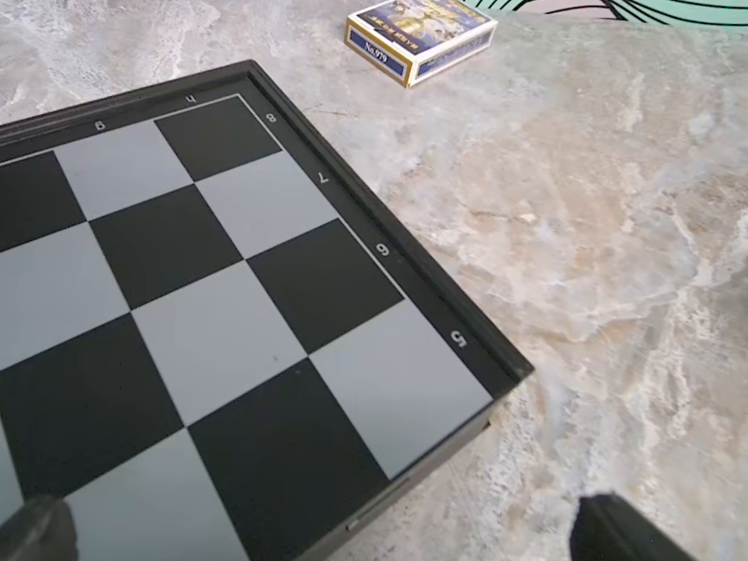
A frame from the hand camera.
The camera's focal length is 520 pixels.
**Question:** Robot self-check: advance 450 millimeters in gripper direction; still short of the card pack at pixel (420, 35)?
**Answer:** No.

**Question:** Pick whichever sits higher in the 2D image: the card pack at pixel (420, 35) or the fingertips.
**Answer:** The card pack at pixel (420, 35).

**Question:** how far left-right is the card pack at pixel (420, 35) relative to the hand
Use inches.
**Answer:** 2.5 right

